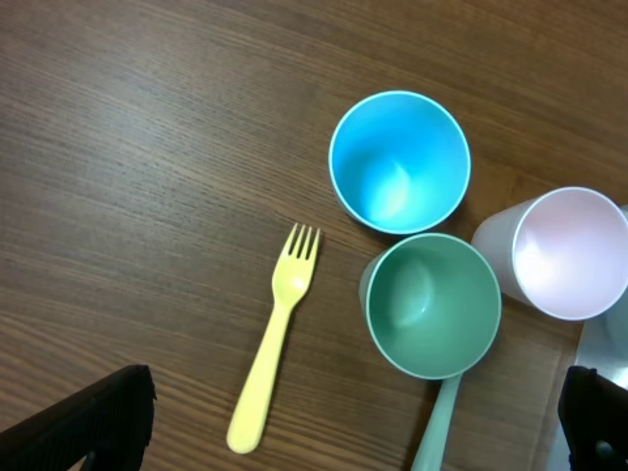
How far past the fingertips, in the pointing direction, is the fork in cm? Approximately 18.7 cm.
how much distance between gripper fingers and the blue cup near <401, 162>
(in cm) Around 22.9 cm, I'd say.
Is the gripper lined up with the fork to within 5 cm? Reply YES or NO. NO.
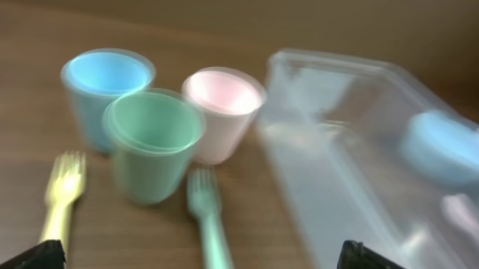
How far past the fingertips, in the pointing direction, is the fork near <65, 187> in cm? Approximately 15.1 cm.
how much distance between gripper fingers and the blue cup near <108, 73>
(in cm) Around 25.9 cm, I'd say.
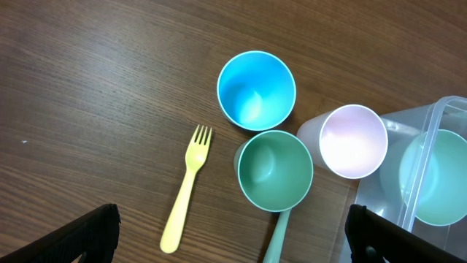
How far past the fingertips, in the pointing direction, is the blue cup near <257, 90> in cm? Approximately 22.6 cm.
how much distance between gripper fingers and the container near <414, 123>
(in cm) Around 26.5 cm, I'd say.
